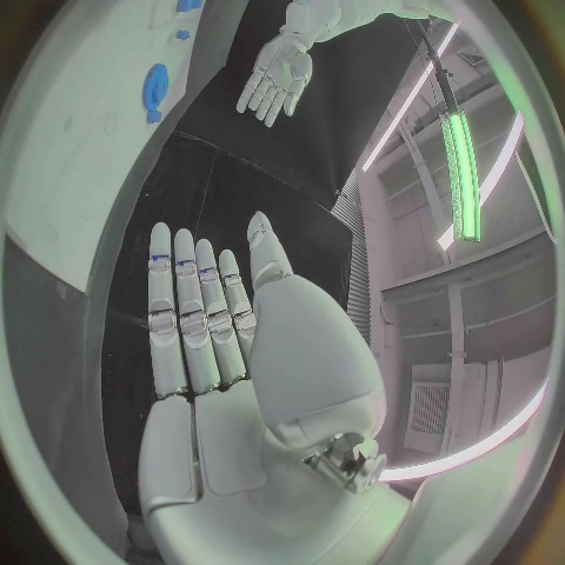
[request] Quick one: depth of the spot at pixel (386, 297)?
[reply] 163 cm
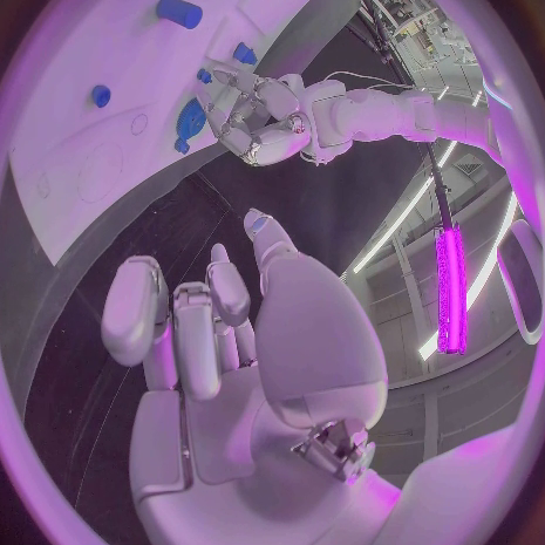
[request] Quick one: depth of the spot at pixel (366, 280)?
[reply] 273 cm
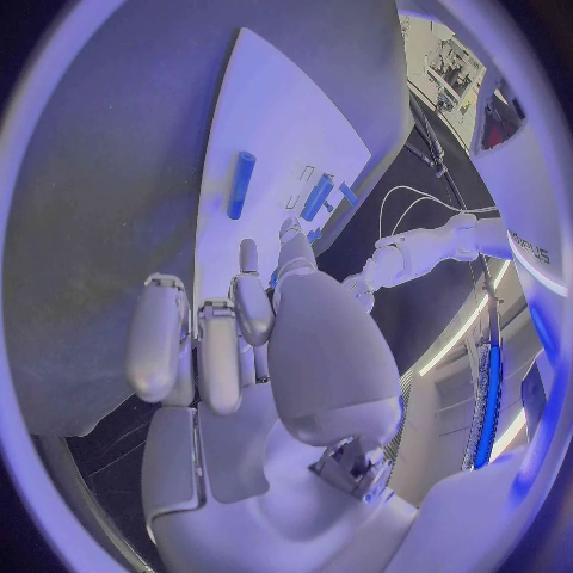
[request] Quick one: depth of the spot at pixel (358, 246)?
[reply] 79 cm
